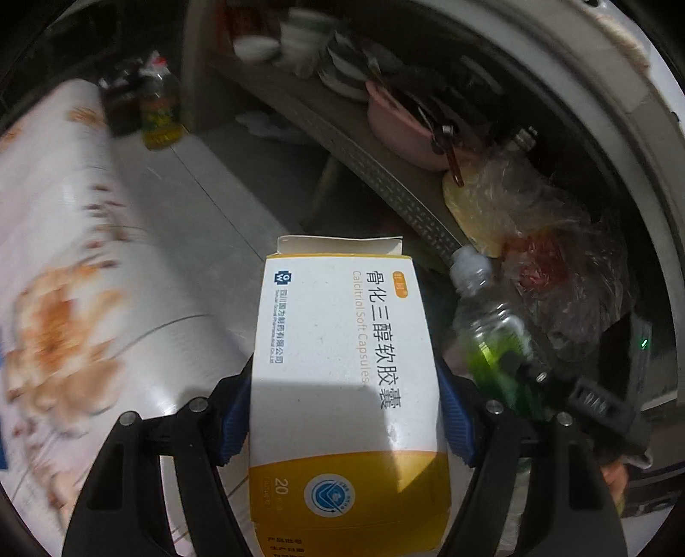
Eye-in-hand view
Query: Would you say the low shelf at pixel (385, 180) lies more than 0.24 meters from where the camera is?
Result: yes
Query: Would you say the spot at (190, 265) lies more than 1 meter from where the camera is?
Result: no
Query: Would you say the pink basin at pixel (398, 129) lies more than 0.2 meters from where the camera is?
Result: yes
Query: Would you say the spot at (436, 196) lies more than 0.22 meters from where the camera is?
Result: yes
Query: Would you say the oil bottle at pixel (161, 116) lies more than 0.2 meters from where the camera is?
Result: yes
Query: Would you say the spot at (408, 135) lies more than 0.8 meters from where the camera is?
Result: no
